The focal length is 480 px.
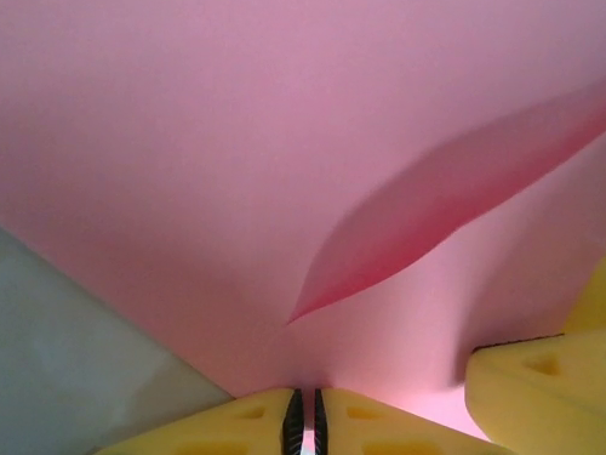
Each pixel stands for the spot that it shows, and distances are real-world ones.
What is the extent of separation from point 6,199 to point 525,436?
0.287 feet

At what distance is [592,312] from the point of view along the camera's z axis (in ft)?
0.315

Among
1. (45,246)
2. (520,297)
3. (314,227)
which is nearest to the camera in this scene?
(45,246)

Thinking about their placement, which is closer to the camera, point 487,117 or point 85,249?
point 85,249

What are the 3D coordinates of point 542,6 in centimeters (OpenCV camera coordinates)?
(4.7, -4.3, 9.3)

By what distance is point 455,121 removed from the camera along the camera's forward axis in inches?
3.56

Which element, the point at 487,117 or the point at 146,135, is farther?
the point at 487,117

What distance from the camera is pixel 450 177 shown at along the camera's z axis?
9.4 centimetres

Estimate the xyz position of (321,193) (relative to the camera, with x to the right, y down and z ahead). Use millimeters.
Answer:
(3, -6, 80)

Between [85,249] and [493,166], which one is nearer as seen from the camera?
[85,249]

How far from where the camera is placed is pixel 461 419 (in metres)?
0.117

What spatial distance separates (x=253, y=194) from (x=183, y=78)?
2.0 cm

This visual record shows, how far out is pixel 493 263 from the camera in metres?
0.103

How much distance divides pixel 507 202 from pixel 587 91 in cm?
3.4

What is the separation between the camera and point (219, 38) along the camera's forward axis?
0.064m

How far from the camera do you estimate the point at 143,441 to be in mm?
68

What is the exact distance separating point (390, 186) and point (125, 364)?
5.4cm

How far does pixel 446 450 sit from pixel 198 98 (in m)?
0.060

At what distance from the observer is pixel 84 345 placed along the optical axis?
0.067m

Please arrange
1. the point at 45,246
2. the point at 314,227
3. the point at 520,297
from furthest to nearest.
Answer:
the point at 520,297
the point at 314,227
the point at 45,246

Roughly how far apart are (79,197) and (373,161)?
0.156 feet

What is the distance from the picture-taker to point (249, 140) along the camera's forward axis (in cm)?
7.0

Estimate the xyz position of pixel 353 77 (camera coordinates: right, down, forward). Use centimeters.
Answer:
(0.8, -2.4, 7.6)
